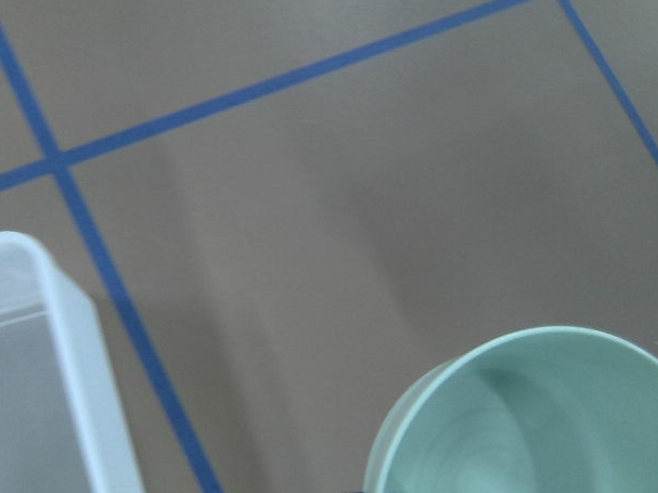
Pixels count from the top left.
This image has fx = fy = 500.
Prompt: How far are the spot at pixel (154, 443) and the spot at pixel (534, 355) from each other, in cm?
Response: The distance is about 21 cm.

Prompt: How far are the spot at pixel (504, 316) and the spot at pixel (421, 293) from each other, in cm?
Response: The distance is about 6 cm.

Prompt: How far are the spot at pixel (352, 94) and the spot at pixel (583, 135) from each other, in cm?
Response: The distance is about 18 cm.

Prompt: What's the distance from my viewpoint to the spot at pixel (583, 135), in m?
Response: The camera is 0.38 m from the spot at pixel (583, 135).

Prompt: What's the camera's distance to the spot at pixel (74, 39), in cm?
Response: It's roughly 32 cm from the lens.

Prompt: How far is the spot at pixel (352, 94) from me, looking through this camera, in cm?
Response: The depth is 35 cm.

